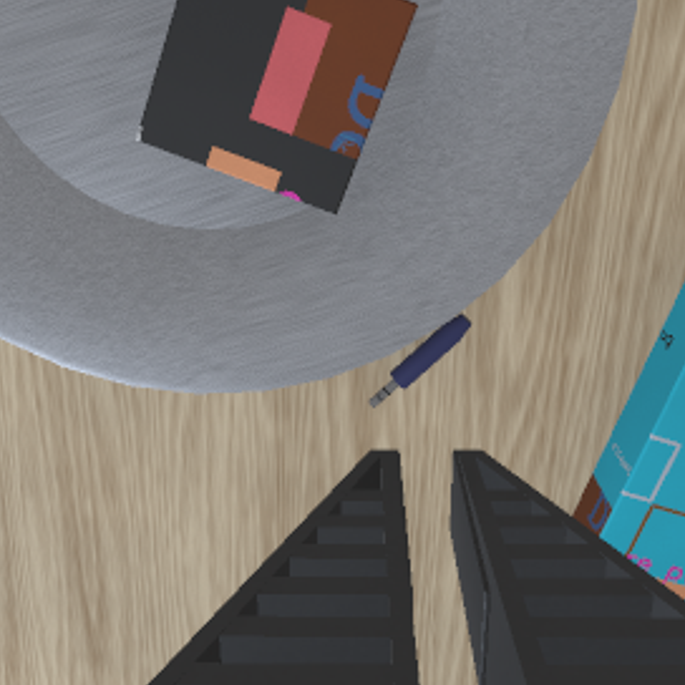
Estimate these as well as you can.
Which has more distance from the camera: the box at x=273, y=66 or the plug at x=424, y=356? The plug.
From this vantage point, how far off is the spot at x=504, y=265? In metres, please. Approx. 0.213 m.
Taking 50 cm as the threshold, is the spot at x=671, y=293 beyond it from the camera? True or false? False.
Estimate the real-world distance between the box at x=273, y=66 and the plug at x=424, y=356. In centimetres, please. Approx. 11.4 cm.
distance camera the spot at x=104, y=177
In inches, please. Approx. 8.5 in.
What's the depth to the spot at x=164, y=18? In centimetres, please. Approx. 19.2 cm.
